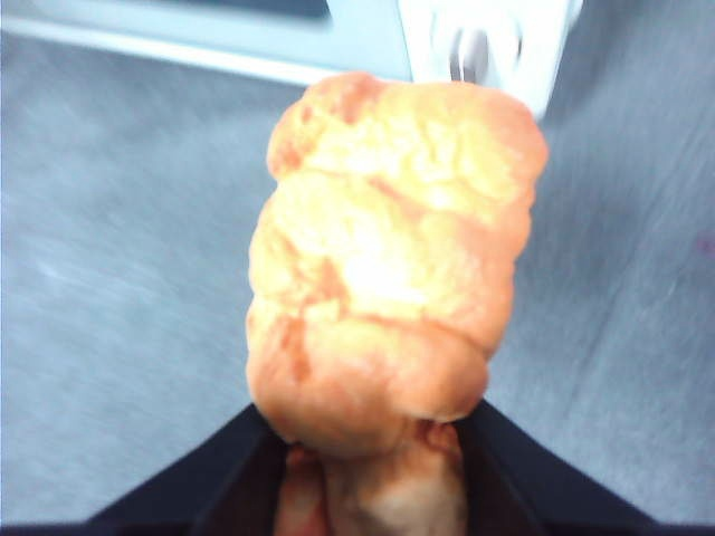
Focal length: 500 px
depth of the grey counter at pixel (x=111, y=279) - 30.9cm
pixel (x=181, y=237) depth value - 30.7cm
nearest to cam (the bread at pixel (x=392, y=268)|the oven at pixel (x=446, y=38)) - the bread
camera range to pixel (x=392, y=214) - 8.6cm
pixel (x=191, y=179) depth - 31.6cm
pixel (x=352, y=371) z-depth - 8.0cm
